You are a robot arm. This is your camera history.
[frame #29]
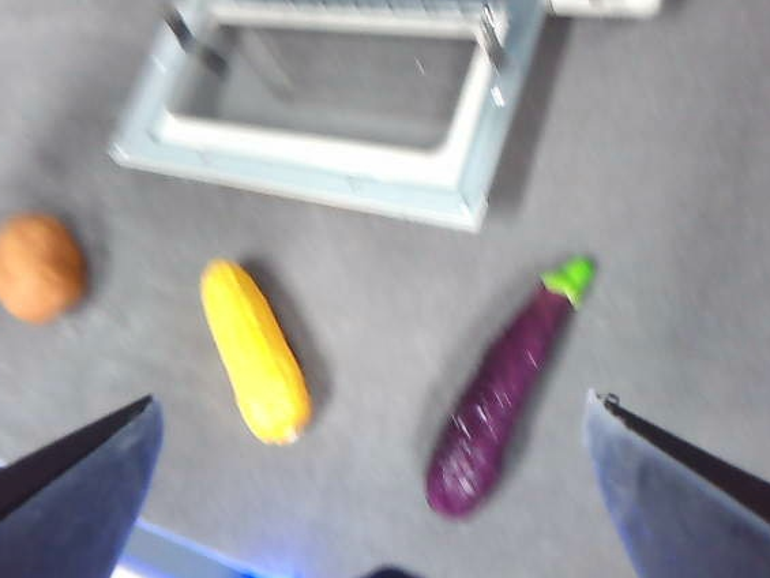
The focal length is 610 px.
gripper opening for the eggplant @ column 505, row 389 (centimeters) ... 3.3
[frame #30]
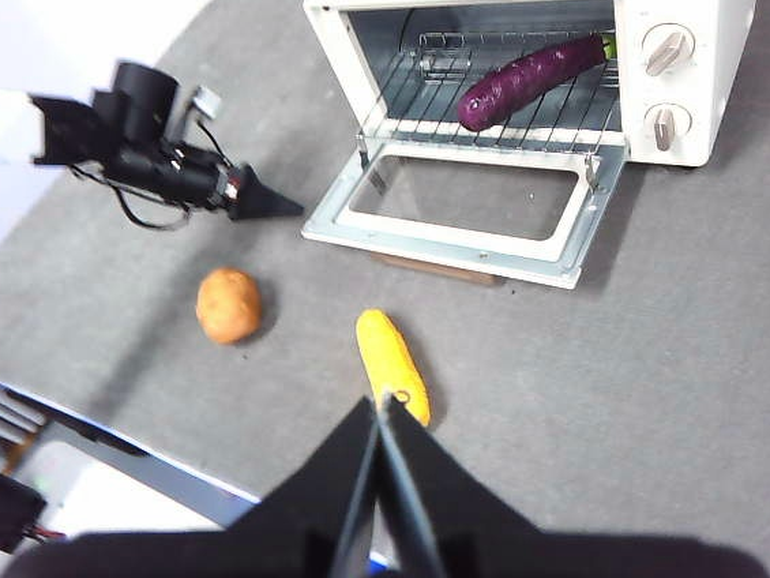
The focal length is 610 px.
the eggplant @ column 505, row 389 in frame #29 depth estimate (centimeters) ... 34.9
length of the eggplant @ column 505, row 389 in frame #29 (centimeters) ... 16.7
